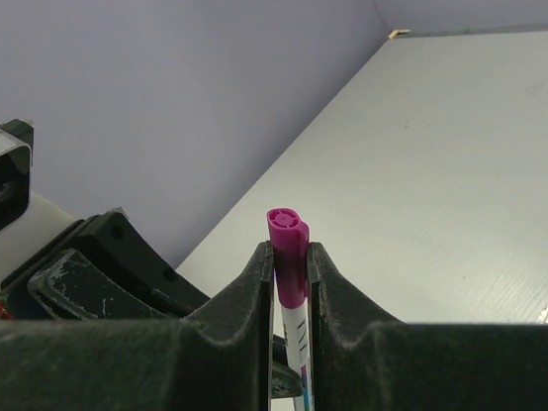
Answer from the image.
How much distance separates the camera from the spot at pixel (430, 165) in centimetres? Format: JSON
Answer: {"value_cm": 51.4}
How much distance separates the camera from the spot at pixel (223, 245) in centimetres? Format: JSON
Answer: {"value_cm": 70.3}
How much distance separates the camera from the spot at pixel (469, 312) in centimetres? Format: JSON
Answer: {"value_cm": 36.2}
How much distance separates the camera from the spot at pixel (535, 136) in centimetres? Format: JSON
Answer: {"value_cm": 44.1}
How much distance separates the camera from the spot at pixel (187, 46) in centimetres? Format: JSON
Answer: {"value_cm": 66.3}
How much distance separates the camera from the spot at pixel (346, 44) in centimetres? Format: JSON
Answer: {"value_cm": 80.5}
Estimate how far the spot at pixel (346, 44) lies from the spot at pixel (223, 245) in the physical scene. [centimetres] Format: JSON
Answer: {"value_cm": 48.5}
